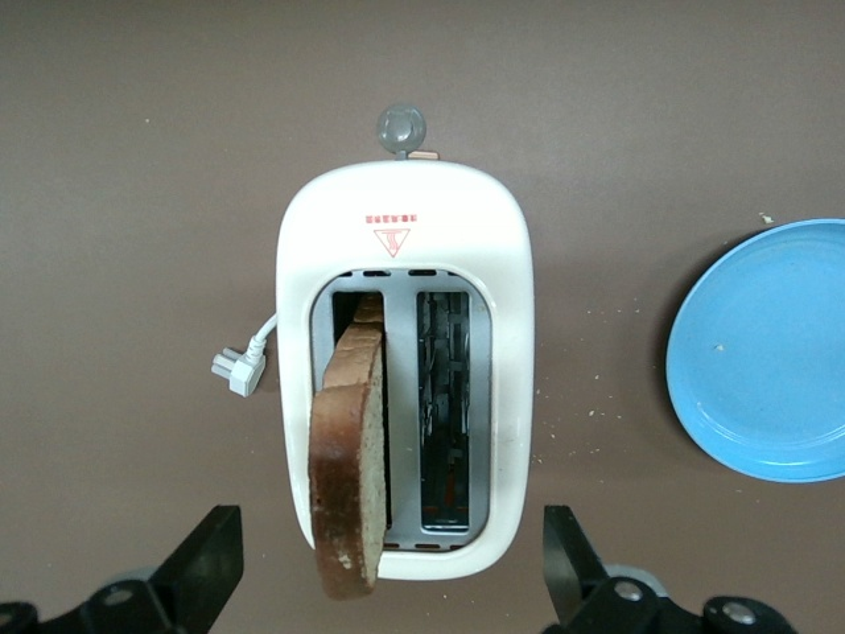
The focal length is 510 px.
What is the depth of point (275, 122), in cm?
38.8
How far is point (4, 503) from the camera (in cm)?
47.6
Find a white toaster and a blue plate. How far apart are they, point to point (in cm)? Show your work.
White toaster: at (514, 264), depth: about 23.9 cm
Blue plate: at (766, 357), depth: about 38.9 cm
Difference in the image plane: about 22.6 cm
Depth difference = 38.9 - 23.9 = 15.0 cm
Straight-line distance = sqrt(difference in the image plane^2 + depth difference^2) = sqrt(22.6^2 + 15.0^2) = 27.1 cm
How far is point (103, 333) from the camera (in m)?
0.43
